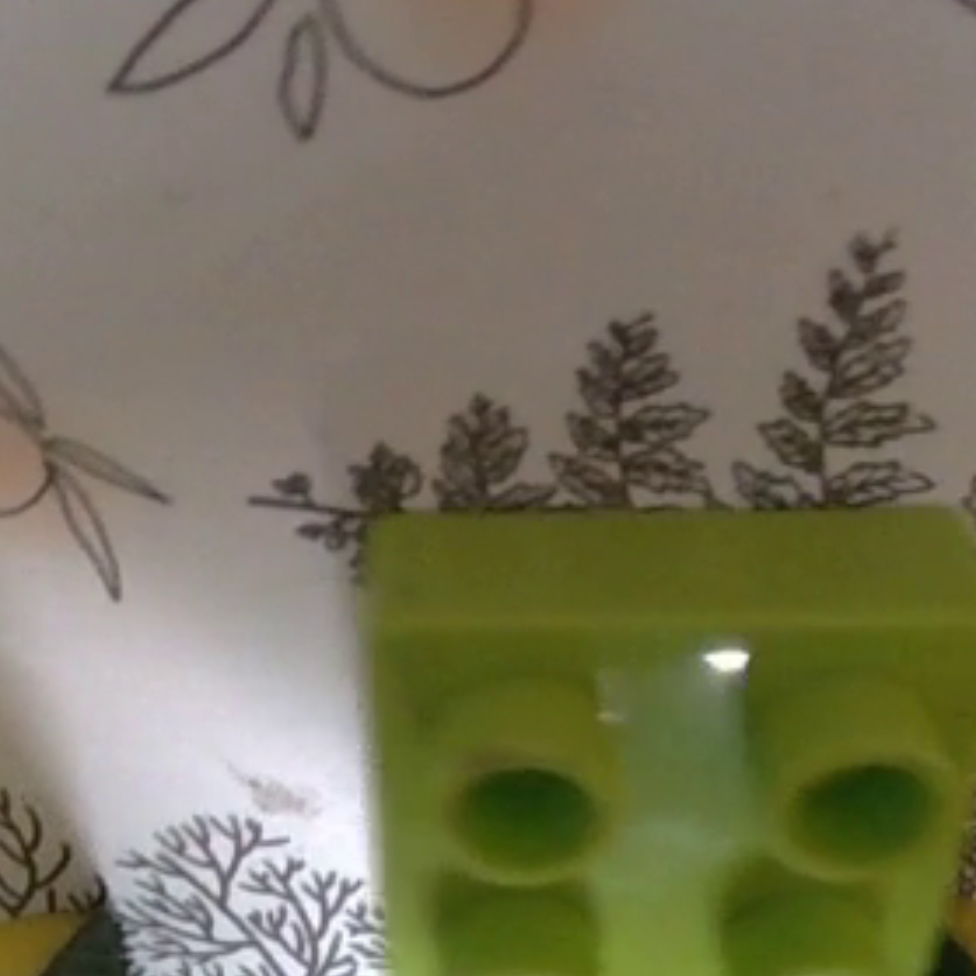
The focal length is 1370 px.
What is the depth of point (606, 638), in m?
0.067
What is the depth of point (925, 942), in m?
0.077
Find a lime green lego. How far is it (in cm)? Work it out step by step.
Pixel: (683, 736)
Opposite edges: (386, 907), (946, 907)
Span in pixels = 946 - 386 = 560 px
Physical span: about 3.1 cm
Depth = focal length * physical span / span in pixels = 1370 * 3.1 / 560 = 7.6 cm
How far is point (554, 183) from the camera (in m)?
0.063
